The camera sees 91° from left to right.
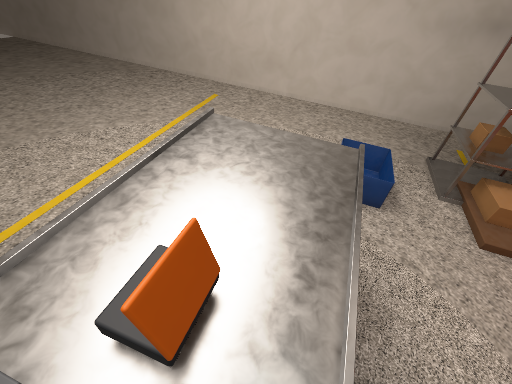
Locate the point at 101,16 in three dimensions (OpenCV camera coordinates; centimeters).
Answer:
(-280.5, -318.7, 456.6)

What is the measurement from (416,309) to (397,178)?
1503 mm

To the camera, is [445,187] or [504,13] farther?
[504,13]

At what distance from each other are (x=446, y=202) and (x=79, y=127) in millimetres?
3989

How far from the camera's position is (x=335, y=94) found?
4.00 meters

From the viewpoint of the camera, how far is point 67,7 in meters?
4.69

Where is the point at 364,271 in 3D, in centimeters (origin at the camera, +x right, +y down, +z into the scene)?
(76.0, 55.7, 176.2)

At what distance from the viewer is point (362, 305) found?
157.0 cm

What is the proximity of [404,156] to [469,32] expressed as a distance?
1.70 m

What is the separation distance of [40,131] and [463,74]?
5.19 meters

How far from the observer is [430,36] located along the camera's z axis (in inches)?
126.27

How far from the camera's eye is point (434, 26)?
3140mm

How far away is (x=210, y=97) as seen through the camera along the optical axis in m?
3.92

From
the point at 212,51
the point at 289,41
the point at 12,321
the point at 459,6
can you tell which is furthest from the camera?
the point at 212,51

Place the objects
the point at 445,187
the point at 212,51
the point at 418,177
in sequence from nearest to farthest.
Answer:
1. the point at 445,187
2. the point at 418,177
3. the point at 212,51

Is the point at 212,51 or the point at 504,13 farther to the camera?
the point at 212,51

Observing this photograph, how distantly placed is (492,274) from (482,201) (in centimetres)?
73.8

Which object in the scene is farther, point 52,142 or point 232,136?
point 52,142

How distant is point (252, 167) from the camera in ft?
3.71

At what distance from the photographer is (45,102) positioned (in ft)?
10.74

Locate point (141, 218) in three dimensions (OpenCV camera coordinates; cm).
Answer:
(-38.5, 8.9, 84.6)

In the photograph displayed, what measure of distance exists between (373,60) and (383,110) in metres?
0.75

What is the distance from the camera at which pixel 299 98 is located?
422.5cm
